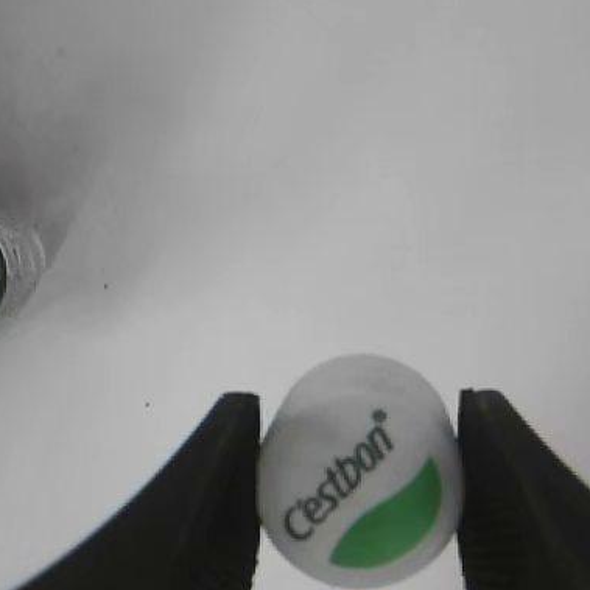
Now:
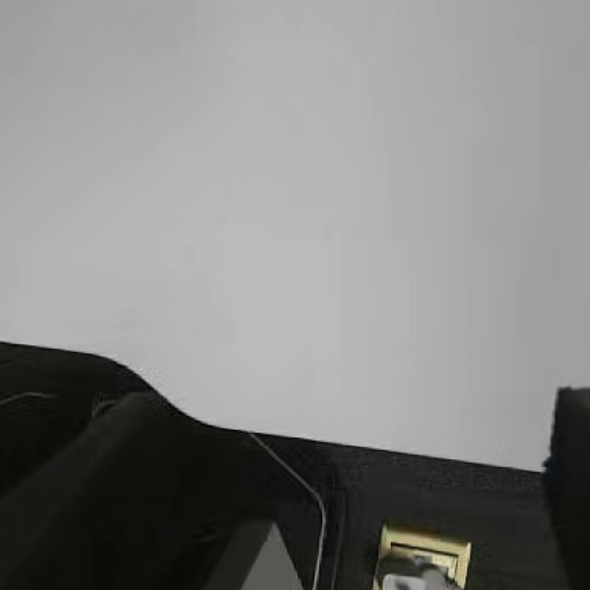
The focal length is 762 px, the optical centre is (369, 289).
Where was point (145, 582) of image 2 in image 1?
on the gripper
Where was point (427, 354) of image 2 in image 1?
out of view
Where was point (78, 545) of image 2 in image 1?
on the gripper
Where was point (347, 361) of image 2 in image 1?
out of view
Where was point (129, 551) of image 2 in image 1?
on the gripper
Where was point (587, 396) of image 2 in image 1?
on the gripper
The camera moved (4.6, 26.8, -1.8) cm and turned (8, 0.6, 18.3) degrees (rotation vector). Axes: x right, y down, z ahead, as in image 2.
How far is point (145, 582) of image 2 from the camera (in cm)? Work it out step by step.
Same point in image 1: it moves with the camera, so can't triangulate
Estimated depth ≈ 11.0 cm
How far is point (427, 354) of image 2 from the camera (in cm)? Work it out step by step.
Same point in image 1: out of view, so can't triangulate
Estimated depth ≈ 34.1 cm
